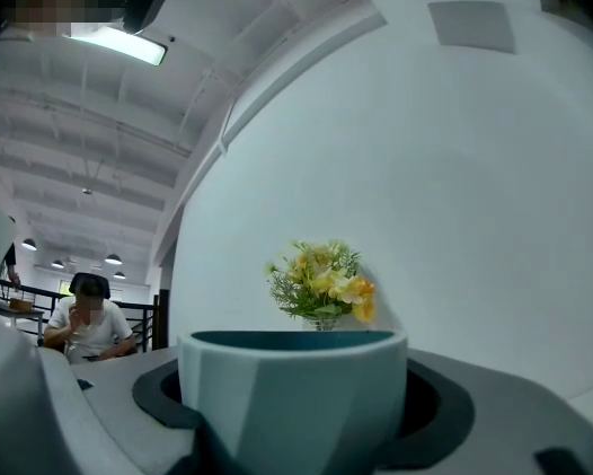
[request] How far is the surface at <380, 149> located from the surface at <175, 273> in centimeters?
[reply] 173.4
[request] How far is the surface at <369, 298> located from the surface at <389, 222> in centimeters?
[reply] 14.4
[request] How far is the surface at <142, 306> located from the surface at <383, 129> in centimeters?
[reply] 324.7
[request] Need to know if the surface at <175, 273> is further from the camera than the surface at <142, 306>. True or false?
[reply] False.
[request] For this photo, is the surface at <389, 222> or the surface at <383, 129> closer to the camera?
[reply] surface at <389, 222>
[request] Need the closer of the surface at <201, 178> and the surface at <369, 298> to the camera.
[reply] surface at <369, 298>
